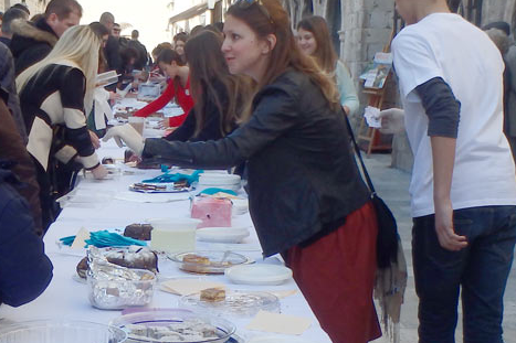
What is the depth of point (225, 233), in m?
3.52
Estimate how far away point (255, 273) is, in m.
2.85
